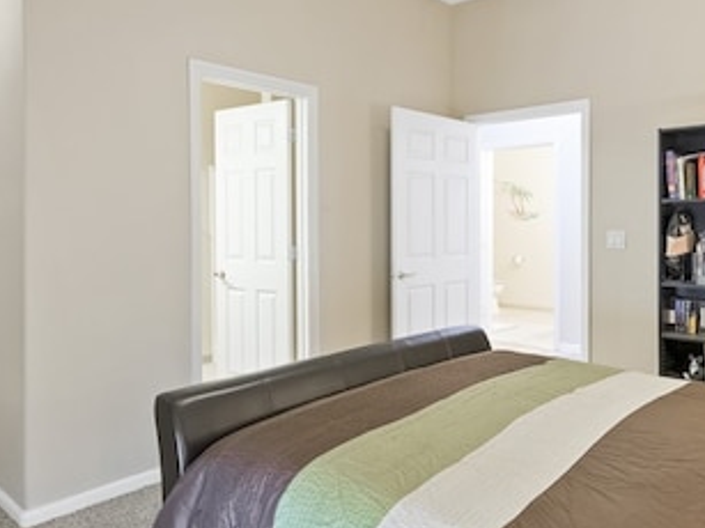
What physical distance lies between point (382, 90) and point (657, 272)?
7.21 feet

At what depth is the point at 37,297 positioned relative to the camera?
2.79m

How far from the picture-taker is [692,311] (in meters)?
3.45

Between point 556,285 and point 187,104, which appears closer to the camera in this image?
point 187,104

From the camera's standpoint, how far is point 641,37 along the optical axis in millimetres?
3657

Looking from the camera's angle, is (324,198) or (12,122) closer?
(12,122)

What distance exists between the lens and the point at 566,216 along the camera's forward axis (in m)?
6.25

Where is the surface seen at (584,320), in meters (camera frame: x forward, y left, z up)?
(3.99, -1.57, -0.37)

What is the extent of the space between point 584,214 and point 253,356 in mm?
2491

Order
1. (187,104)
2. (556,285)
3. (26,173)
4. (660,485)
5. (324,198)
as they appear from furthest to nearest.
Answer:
(556,285) → (324,198) → (187,104) → (26,173) → (660,485)

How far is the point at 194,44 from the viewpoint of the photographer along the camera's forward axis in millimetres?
3243

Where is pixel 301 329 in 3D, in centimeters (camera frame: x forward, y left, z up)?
(395, 29, -40)

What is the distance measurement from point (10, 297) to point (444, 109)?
3220mm

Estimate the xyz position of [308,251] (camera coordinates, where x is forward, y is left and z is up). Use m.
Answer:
(3.89, 0.25, 0.09)

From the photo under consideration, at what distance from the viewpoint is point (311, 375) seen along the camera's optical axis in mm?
2067

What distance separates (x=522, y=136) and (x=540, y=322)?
8.54 feet

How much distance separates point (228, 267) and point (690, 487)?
376 cm

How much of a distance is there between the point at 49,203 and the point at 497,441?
2.18 metres

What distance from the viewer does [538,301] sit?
8206mm

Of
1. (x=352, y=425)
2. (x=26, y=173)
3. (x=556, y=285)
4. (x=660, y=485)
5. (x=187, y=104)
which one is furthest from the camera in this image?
(x=556, y=285)

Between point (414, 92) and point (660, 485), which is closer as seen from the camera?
point (660, 485)

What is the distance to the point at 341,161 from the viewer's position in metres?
4.03

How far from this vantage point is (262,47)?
139 inches
